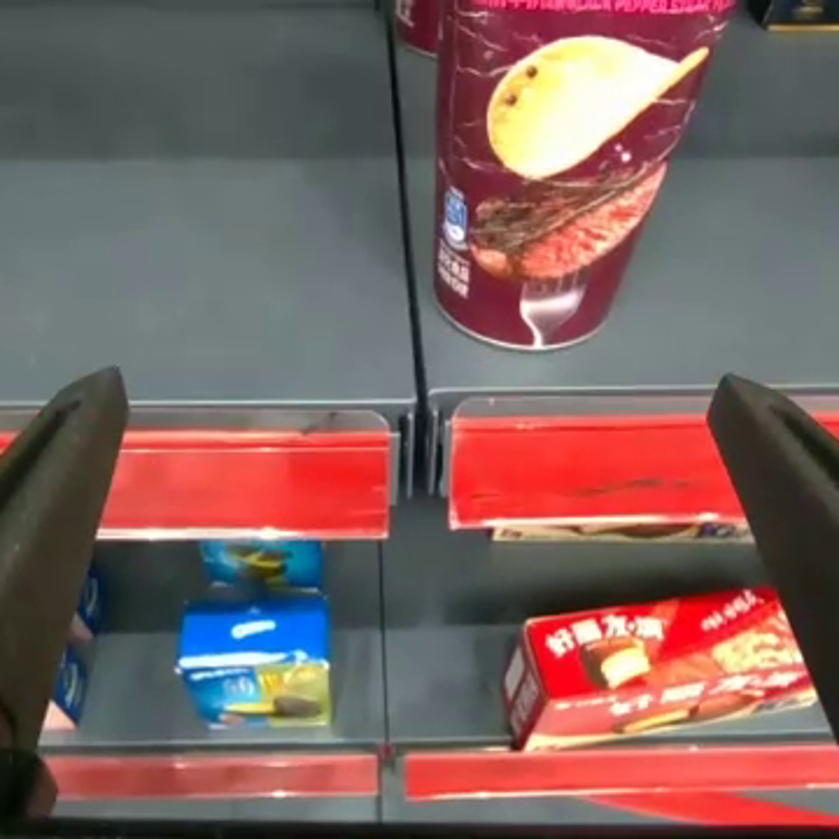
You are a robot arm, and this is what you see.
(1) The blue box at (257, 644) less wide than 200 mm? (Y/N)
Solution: Y
